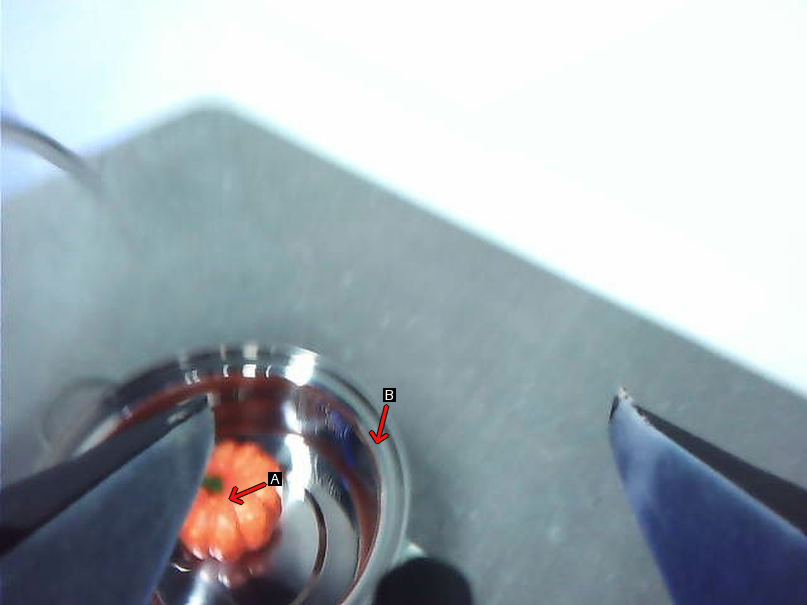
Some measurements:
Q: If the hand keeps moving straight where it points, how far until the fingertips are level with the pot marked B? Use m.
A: ~0.230 m.
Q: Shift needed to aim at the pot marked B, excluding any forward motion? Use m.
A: Left by 0.025 m, down by 0.171 m.
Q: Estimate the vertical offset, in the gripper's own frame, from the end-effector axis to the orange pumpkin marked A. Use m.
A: Down by 0.196 m.
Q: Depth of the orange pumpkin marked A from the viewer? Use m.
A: ~0.391 m.
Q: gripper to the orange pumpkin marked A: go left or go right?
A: Left.
